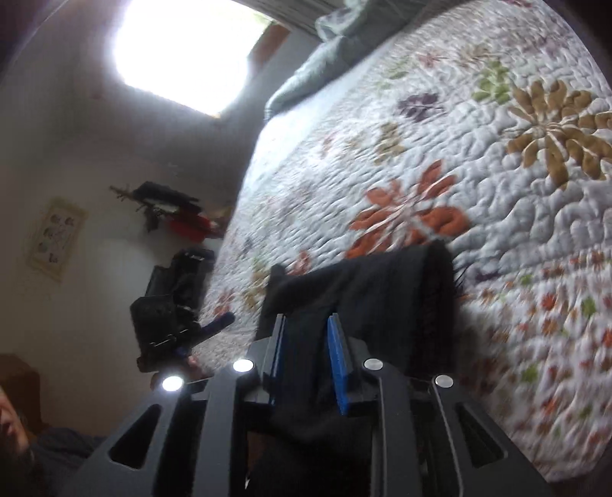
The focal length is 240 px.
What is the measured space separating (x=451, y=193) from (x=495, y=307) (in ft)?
0.333

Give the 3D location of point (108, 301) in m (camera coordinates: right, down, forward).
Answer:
(-2.154, 0.445, 1.845)

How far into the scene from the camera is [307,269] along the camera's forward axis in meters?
0.344

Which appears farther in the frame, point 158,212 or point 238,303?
point 158,212

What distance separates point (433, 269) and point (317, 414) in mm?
142

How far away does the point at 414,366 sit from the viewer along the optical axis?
126 mm

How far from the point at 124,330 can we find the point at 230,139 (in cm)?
243.5

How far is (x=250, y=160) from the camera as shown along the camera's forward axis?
258.0 centimetres

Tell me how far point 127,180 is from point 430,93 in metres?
3.331

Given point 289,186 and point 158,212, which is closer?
point 289,186

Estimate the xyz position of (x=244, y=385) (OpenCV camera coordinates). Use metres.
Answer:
(-0.022, 0.043, 0.071)

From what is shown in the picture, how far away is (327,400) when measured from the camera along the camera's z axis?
0.163 meters

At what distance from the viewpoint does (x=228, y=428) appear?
0.048 metres

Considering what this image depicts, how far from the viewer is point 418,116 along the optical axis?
224mm

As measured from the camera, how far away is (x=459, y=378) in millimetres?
124

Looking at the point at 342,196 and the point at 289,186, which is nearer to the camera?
the point at 342,196

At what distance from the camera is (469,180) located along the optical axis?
0.482ft

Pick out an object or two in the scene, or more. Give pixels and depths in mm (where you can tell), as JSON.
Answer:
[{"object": "bright window", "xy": [184, 50]}, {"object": "pants", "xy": [363, 283], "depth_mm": 184}]
